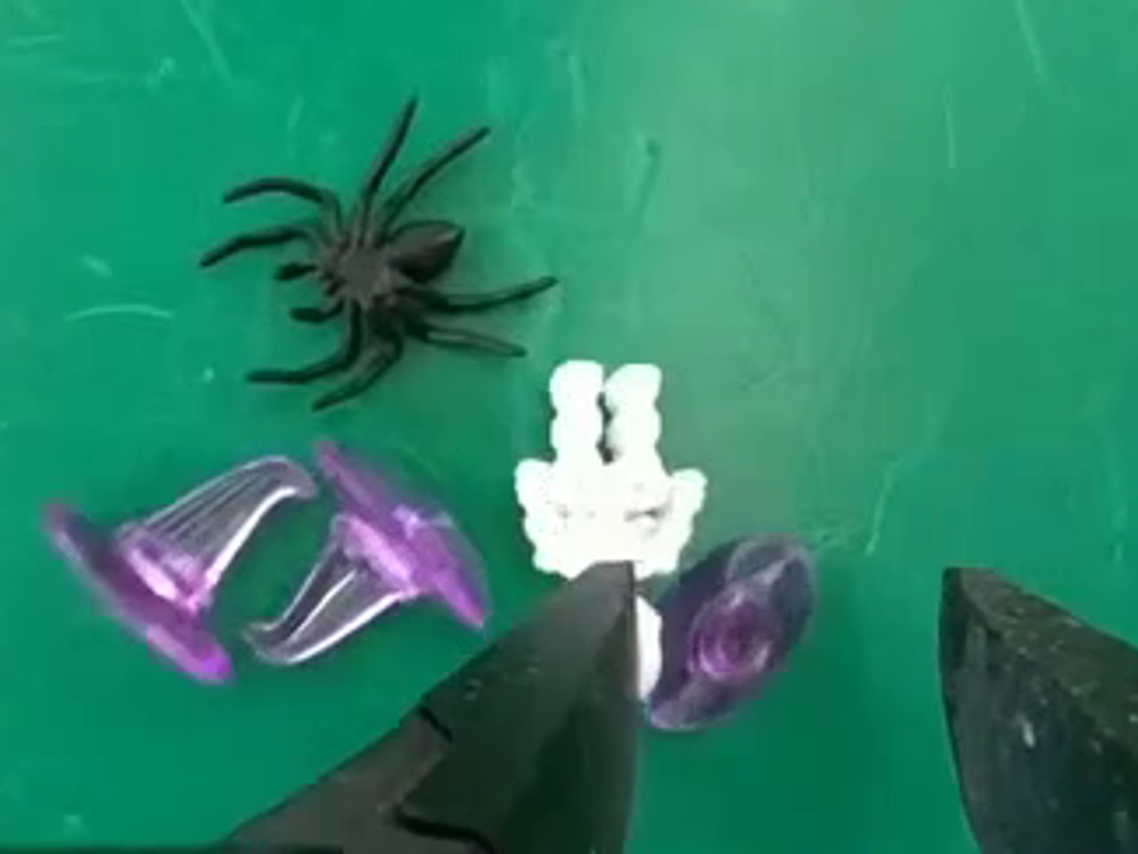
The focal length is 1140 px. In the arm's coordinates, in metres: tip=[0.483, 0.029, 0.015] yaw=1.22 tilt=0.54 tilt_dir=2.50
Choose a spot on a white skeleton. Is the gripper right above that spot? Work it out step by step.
White skeleton: pixel (607, 491)
Where the gripper would land: (758, 615)
Error right in the image ≈ -0.016 m
Error up in the image ≈ 0.012 m
Image right, in the arm's axes = (cos(yaw), sin(yaw)) = (cos(1.22), sin(1.22)) = (0.344, 0.939)
Image up, in the arm's axes = (-sin(yaw), cos(yaw)) = (-0.939, 0.344)
Move = error right × image right + error up × image up = -0.016 × (0.344, 0.939) + 0.012 × (-0.939, 0.344) = (-0.017, -0.011) m
New position = tip + move = (0.483, 0.029) + (-0.017, -0.011) = (0.466, 0.018) m
Distance to move = √((-0.017)² + (-0.011)²) = 0.02025 m
Lined up (within 0.02 m)? 0.02025 ≥ 0.02, so no
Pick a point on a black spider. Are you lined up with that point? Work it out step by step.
Black spider: pixel (372, 267)
Where the gripper would land: (758, 615)
Error right in the image ≈ -0.042 m
Error up in the image ≈ 0.036 m
Image right, in the arm's axes = (cos(yaw), sin(yaw)) = (cos(1.22), sin(1.22)) = (0.344, 0.939)
Image up, in the arm's axes = (-sin(yaw), cos(yaw)) = (-0.939, 0.344)
Move = error right × image right + error up × image up = -0.042 × (0.344, 0.939) + 0.036 × (-0.939, 0.344) = (-0.048, -0.027) m
New position = tip + move = (0.483, 0.029) + (-0.048, -0.027) = (0.435, 0.002) m
Distance to move = √((-0.048)² + (-0.027)²) = 0.055 m
Lined up (within 0.02 m)? 0.055 ≥ 0.02, so no
